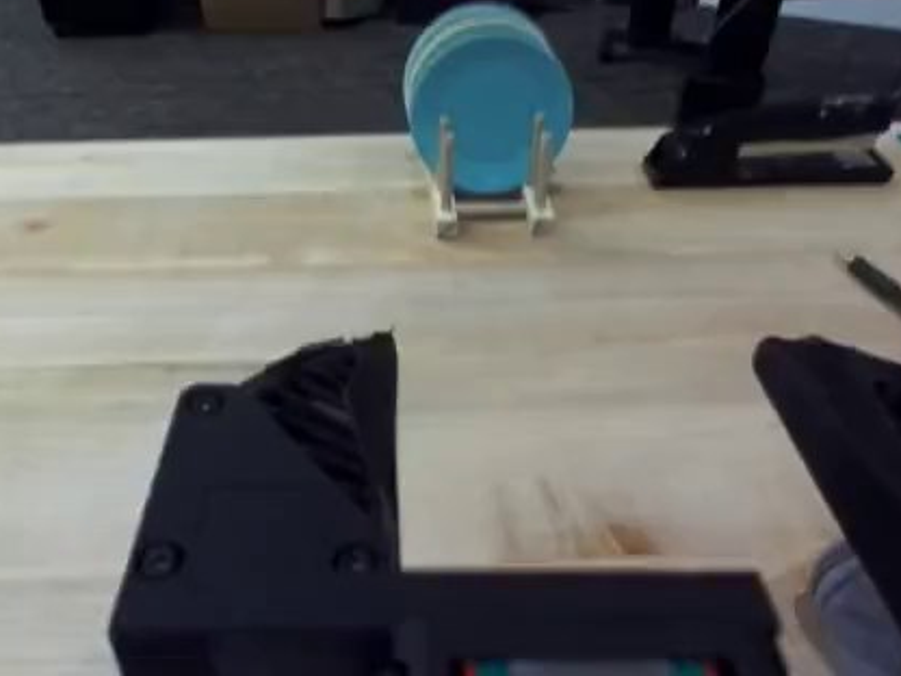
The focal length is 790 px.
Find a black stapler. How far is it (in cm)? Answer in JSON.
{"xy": [791, 144], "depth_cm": 59.4}
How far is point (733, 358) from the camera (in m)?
0.47
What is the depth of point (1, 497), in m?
0.40
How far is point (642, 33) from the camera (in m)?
2.92
